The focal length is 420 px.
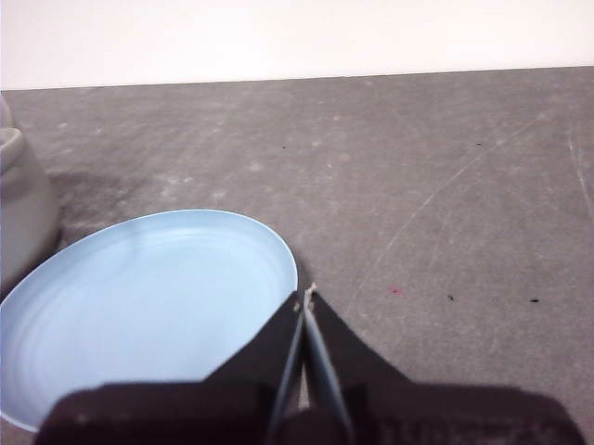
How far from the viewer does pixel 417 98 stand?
0.613m

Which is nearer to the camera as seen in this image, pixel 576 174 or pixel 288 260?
pixel 288 260

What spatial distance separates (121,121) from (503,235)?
0.553m

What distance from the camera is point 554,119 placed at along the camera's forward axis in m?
0.511

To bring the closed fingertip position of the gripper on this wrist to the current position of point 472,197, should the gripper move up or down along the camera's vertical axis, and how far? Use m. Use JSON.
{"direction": "up", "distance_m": 0.047}

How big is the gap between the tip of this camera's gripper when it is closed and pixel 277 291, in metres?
0.167

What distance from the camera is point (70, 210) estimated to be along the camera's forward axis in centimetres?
42.8

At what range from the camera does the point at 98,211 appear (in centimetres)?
42.2

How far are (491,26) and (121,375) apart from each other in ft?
2.297

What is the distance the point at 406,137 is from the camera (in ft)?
1.654

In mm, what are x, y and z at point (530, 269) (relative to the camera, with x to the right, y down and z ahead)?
(163, 35, 304)

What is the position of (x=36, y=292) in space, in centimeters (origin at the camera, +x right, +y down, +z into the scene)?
(-19.2, 5.1, 30.2)

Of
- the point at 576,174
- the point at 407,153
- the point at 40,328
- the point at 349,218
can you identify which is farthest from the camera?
the point at 407,153

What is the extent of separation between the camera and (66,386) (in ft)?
0.828

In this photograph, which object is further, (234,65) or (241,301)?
(234,65)

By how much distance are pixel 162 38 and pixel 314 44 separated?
272 millimetres

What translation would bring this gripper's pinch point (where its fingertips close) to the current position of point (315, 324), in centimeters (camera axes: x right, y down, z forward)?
(0.3, 0.0, -3.0)

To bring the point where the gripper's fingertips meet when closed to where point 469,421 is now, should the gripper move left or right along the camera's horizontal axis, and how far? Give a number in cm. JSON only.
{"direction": "right", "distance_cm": 2.1}

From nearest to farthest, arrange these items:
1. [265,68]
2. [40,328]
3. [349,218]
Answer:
1. [40,328]
2. [349,218]
3. [265,68]

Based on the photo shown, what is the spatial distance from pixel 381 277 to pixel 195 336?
0.138 metres

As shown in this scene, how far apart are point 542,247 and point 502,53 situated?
19.11 inches

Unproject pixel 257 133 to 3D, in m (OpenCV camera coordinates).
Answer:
(-0.062, -0.118, 0.556)

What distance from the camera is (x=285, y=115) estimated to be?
60.4 centimetres

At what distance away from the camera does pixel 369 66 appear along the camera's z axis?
72.4 centimetres

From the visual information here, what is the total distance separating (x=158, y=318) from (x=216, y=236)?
0.287 ft

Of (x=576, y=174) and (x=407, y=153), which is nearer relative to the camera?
(x=576, y=174)

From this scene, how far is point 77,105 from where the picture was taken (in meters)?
0.723
